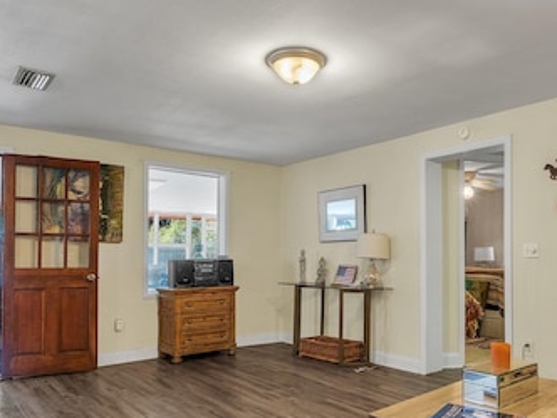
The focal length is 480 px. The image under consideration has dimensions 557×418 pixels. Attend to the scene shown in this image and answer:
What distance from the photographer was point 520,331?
3563 millimetres

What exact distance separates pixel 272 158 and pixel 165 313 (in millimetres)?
2225

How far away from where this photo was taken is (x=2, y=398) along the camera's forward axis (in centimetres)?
386

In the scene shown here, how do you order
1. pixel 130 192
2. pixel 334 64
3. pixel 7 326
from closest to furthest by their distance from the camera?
pixel 334 64 < pixel 7 326 < pixel 130 192

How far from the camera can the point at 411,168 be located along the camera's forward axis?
4.68 metres

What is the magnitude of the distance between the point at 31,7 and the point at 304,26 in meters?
1.33

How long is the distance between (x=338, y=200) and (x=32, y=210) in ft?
10.2

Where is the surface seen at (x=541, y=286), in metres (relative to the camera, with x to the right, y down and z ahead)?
(2.03, 0.60, 3.48)

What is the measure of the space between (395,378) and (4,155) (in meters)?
4.16

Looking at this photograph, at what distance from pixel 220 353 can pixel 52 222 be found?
2.23 meters

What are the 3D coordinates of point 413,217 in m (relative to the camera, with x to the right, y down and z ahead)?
(1.35, 0.09, 4.62)

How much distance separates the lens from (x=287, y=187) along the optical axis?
20.9ft

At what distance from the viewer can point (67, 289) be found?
15.8 ft

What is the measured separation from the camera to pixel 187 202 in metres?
7.21

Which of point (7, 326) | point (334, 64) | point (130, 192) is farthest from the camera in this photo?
point (130, 192)

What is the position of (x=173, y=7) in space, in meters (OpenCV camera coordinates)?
(-0.50, -0.97, 2.47)

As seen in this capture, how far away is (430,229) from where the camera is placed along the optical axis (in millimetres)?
4497

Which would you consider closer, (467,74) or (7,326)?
(467,74)

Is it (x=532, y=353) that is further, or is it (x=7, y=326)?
(x=7, y=326)

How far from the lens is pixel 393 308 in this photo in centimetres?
476

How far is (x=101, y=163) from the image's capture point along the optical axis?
5.22 m

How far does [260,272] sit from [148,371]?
6.56 ft

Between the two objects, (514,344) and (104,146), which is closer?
(514,344)
